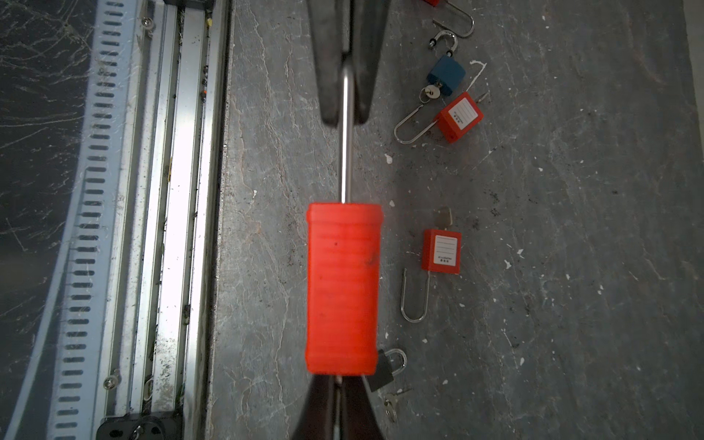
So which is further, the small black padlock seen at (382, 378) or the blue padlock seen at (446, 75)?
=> the blue padlock
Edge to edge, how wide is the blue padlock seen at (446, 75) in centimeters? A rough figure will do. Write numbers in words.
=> four centimetres
